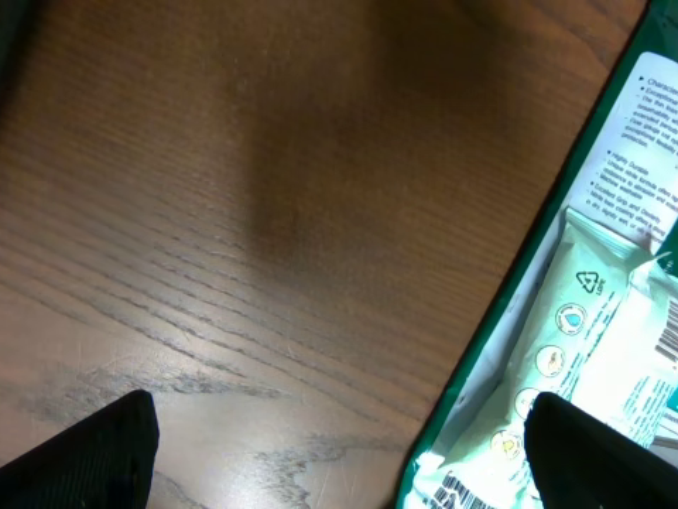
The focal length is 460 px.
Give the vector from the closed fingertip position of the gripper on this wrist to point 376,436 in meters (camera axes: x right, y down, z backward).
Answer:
(0.018, 0.051, -0.119)

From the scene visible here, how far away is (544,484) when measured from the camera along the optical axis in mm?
88

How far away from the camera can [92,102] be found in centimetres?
18.3

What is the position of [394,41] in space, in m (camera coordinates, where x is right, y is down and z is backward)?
(0.024, -0.090, -0.194)

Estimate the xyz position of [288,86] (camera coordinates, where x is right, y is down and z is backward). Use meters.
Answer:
(-0.021, -0.070, -0.191)

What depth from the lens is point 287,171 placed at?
0.641 feet

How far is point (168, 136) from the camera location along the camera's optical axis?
188 millimetres

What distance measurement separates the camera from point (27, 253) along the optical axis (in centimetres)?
18.8

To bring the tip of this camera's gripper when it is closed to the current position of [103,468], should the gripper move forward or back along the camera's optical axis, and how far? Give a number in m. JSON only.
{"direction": "back", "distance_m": 0.018}

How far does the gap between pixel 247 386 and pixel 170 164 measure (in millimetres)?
102

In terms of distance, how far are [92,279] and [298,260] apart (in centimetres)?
8.7

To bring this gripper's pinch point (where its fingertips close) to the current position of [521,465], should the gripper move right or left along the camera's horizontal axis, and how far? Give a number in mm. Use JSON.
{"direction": "right", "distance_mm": 77}

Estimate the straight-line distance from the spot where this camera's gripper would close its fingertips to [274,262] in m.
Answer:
0.112

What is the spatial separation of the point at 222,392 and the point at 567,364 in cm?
14.7

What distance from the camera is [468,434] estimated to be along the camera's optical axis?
19.8 centimetres

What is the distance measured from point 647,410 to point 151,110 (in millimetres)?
242

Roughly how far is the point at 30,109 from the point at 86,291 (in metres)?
0.076

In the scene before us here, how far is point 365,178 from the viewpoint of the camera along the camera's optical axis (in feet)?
0.654

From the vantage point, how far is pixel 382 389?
21.2cm

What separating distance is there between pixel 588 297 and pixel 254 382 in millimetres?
146

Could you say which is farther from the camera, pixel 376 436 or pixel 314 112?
pixel 376 436

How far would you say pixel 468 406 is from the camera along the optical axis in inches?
8.12

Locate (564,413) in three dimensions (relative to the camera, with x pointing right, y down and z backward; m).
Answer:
(0.040, 0.029, -0.082)
